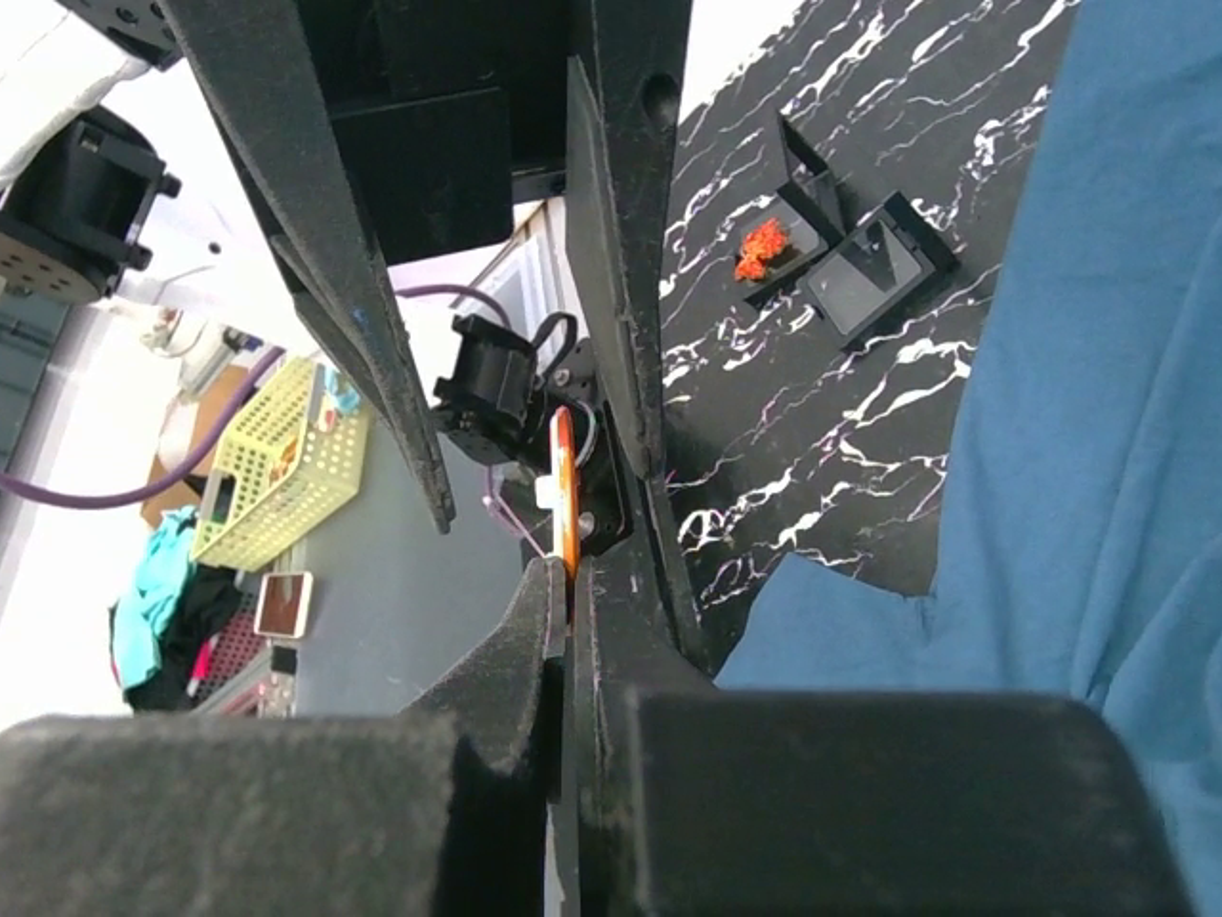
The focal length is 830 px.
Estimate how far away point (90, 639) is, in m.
2.038
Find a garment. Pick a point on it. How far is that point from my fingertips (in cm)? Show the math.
Where the fingertips would meet: pixel (543, 565), depth: about 14.9 cm
Garment: pixel (144, 610), depth: about 115.0 cm
Ahead = object depth - fingertip depth = 115.0 - 14.9 = 100.1 cm
Right of the fingertips: about -61.2 cm
Down from the fingertips: about 18.3 cm
Total distance = sqrt(ahead^2 + right^2 + down^2) = sqrt(100.1^2 + (-61.2)^2 + 18.3^2) = 118.7 cm
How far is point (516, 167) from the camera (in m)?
0.199
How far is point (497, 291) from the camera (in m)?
0.856
